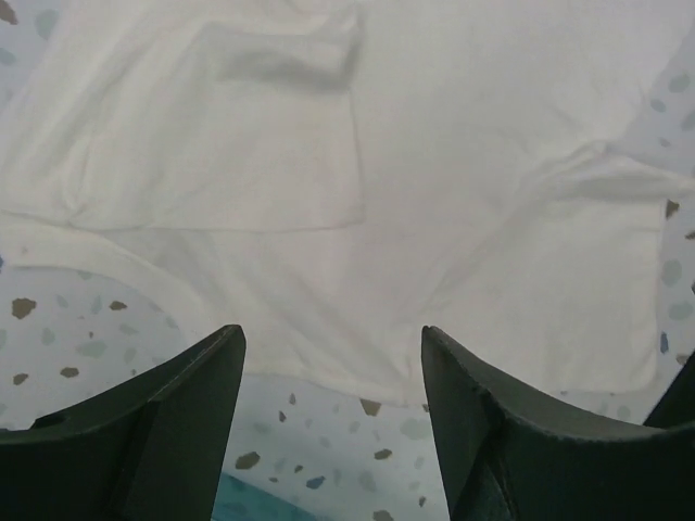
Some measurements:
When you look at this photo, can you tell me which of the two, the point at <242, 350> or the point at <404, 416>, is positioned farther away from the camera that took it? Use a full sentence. Of the point at <242, 350> and the point at <404, 416>, the one with the larger depth is the point at <404, 416>.
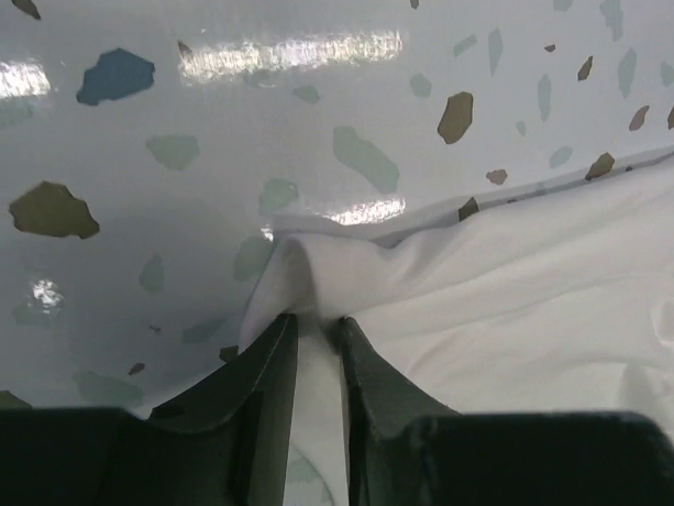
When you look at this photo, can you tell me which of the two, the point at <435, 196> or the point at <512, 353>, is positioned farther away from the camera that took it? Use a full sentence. Of the point at <435, 196> and the point at <512, 353>, the one with the larger depth is the point at <512, 353>.
